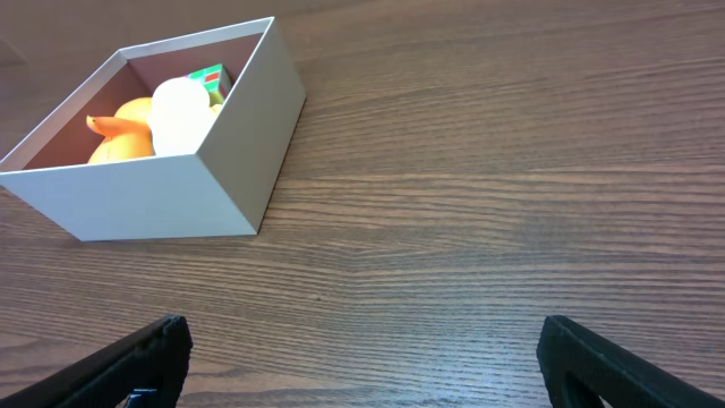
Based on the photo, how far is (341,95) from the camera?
1.319 ft

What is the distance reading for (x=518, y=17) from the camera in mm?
423

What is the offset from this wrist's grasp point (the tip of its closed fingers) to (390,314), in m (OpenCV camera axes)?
(0.020, 0.035, 0.134)

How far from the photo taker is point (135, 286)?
0.293m

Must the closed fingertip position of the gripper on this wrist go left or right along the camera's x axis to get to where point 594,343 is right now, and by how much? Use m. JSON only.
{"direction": "right", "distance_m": 0.048}

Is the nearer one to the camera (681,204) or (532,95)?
(681,204)

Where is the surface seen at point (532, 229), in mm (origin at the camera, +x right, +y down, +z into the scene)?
(116, 18, 244)

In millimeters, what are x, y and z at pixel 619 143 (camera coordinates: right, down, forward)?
(195, -44, 273)

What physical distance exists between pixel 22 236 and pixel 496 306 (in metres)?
0.456

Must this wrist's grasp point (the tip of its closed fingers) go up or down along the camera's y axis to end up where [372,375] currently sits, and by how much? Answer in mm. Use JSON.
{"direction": "down", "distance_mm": 63}

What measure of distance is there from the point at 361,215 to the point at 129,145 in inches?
8.66

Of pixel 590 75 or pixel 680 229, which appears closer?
pixel 680 229

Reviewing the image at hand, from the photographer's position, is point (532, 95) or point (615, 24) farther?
point (615, 24)

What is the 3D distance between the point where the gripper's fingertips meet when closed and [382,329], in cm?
13.7

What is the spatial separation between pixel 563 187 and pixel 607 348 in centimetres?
21.4

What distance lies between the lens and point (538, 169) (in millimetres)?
275

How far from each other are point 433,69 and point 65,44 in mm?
767

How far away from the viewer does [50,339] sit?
0.914 feet

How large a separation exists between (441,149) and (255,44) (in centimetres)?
21.7

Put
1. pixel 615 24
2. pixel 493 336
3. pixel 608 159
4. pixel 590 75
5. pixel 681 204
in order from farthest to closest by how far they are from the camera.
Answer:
1. pixel 615 24
2. pixel 590 75
3. pixel 608 159
4. pixel 681 204
5. pixel 493 336

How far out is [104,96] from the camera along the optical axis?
376mm

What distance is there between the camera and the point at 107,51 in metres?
0.699

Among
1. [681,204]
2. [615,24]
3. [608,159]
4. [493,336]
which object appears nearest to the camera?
[493,336]

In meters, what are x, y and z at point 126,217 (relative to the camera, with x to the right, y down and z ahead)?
(-0.191, 0.012, 0.299)

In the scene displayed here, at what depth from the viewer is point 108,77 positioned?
0.381 metres

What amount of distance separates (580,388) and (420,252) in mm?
173

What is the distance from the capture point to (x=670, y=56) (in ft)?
1.055
